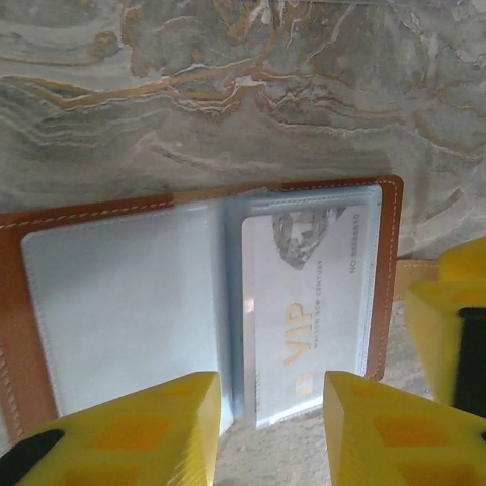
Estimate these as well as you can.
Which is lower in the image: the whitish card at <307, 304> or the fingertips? the fingertips
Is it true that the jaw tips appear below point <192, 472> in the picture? no
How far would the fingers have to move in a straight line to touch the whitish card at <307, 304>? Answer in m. 0.069 meters
